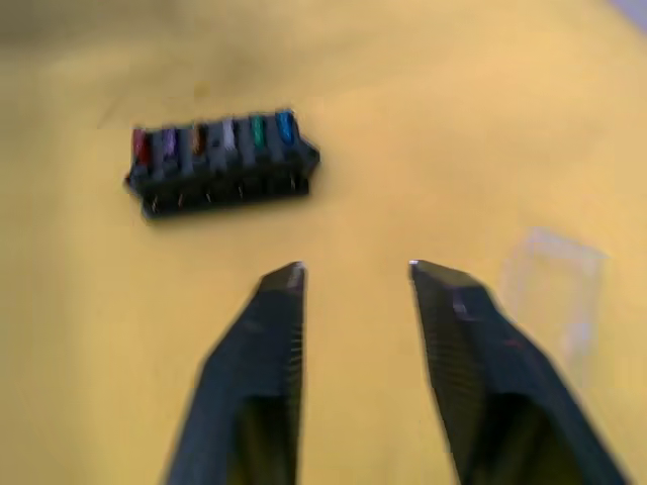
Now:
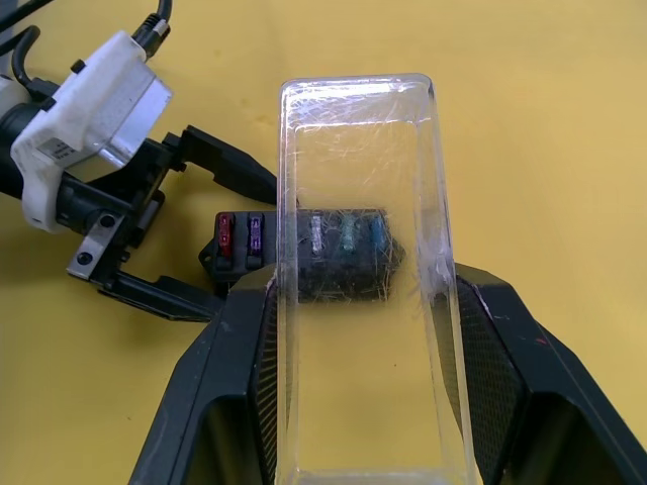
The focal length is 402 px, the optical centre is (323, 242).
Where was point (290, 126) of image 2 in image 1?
moved
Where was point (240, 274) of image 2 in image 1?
[162, 183]
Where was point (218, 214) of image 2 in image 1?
[134, 131]
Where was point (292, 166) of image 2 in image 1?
moved
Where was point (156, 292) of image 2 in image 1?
moved
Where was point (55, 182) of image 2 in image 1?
out of view
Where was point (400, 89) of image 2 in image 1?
out of view
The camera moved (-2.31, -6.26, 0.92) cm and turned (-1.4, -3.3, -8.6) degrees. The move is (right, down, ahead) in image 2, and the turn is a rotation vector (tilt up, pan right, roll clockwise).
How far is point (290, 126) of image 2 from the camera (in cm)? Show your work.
Same point in image 1: it moved, so can't triangulate
Depth by eye ≈ 10.1 cm
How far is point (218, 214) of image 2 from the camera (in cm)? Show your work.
Same point in image 1: (134, 131)
Lens distortion: small
With the camera's turn undone = (134, 131) rotated by (1.4, 3.3, 8.6) degrees = (179, 98)
Parallax in y = 98 − 214 = -116 px
Pixels from centre = 98 − 242 = -144 px
Depth = (focal length × move down − pixels from centre × move ahead) / parallax = (402 × (-6.26) − (-144) × 0.92) / (-116) = (-2516.52 − (-132.48)) / (-116) = -2384.04 / (-116) = 20.6 cm
